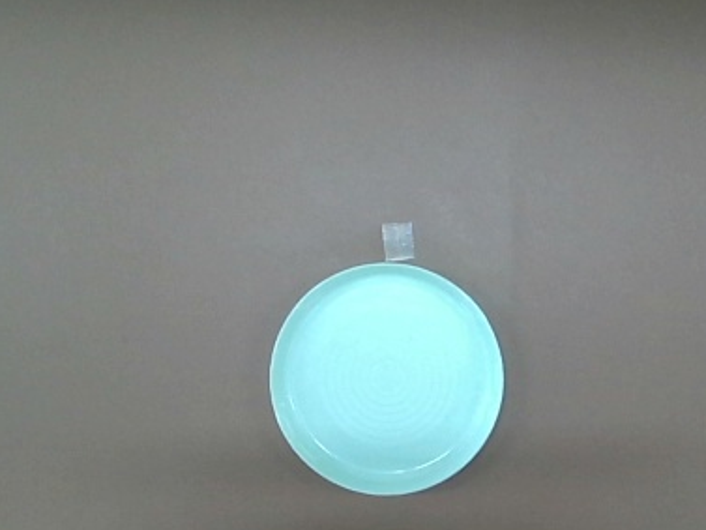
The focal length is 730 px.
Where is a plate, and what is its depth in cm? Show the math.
Pixel: (384, 362)
Edges: (270, 378), (502, 378)
Size in pixels = 502 - 270 = 232 px
Physical size ≈ 18.6 cm
Distance = focal length × physical size / size in pixels = 730 × 18.6 / 232 = 58.5 cm
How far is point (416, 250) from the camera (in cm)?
59.3
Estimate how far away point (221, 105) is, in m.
0.59
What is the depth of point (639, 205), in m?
0.59
